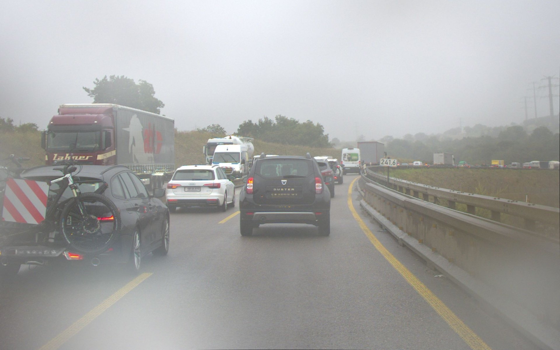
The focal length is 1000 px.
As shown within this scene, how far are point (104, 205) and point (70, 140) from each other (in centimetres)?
82

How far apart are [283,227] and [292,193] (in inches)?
27.6

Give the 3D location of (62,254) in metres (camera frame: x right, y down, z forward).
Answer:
(-2.37, 0.91, 11.00)

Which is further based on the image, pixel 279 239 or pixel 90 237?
pixel 279 239

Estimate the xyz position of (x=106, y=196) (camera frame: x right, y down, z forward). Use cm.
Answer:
(-193, 28, 1123)

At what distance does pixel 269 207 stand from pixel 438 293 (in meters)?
8.19

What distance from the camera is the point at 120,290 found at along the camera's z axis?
11200 mm

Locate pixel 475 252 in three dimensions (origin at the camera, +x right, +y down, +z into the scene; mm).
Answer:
(2209, 900, 11206)

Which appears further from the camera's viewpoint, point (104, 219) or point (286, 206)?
point (286, 206)

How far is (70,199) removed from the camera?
11.1 metres

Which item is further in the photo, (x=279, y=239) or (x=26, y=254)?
(x=279, y=239)

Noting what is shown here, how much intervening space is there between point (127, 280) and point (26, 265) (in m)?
1.12

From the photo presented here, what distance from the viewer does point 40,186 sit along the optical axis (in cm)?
1101

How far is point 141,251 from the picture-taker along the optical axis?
11337mm

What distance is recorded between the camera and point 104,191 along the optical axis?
11113 millimetres

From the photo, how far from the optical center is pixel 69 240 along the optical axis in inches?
435

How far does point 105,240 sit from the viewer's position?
1109 centimetres

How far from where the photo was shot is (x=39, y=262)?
10995 millimetres

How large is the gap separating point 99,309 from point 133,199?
4.10 ft

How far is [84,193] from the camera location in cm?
1112

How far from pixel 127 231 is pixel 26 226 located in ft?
3.63
